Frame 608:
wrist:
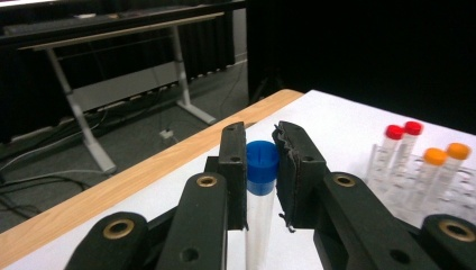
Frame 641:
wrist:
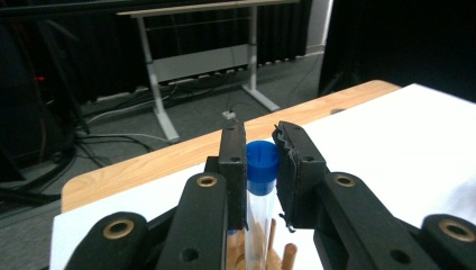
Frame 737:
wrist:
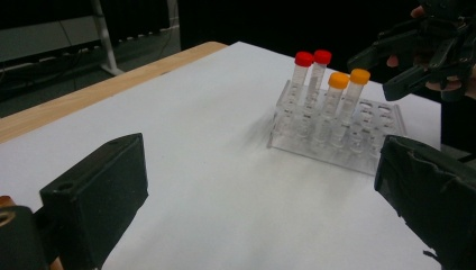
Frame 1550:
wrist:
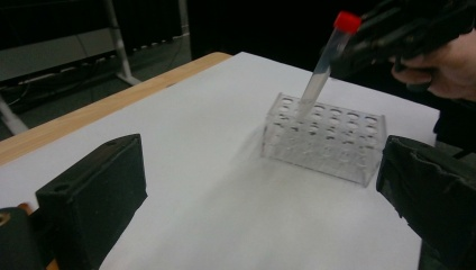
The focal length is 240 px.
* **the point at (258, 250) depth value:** 262 mm.
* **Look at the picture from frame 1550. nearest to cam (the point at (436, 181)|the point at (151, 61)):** The point at (436, 181).
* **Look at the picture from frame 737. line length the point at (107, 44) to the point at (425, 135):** 1793 mm.
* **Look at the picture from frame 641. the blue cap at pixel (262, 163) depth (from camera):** 88 mm.
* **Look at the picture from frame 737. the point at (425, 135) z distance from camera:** 403 mm.
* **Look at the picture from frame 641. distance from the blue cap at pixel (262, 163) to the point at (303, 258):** 223 mm.
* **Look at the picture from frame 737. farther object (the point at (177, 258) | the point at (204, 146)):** The point at (204, 146).
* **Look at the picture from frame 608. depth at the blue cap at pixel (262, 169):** 88 mm.
